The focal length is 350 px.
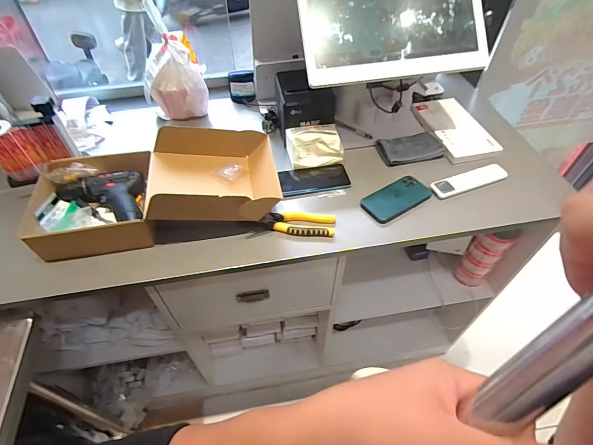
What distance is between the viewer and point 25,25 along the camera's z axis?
213.4cm

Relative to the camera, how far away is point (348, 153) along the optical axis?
84.6cm

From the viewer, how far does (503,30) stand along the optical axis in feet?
3.494

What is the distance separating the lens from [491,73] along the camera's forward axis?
1.182 meters

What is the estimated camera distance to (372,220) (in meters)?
0.722

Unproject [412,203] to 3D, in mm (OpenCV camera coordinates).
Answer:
(241, -39, 742)

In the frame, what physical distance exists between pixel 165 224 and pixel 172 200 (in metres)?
0.112

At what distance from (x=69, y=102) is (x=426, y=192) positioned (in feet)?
3.006

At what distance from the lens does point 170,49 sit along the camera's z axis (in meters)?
0.830

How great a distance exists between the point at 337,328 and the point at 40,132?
3.462ft

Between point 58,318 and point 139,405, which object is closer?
point 58,318

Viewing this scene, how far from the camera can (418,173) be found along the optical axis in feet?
2.608

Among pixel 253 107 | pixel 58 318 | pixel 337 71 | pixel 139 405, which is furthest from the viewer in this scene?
pixel 139 405

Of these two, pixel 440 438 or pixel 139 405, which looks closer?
pixel 440 438

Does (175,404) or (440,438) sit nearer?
(440,438)

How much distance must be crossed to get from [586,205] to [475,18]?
78.4 centimetres

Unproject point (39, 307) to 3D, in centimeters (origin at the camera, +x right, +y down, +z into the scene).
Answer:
(-59.1, 19.5, 76.4)

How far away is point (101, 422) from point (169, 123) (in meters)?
0.885

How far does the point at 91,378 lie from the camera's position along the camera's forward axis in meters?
1.124

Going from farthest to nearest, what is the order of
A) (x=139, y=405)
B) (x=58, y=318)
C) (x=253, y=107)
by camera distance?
(x=139, y=405) → (x=253, y=107) → (x=58, y=318)

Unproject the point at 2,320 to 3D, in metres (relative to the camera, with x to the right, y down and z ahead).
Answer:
(-0.638, 0.212, 0.717)

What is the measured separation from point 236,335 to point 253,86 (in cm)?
77.7

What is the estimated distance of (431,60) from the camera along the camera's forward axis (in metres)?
0.766
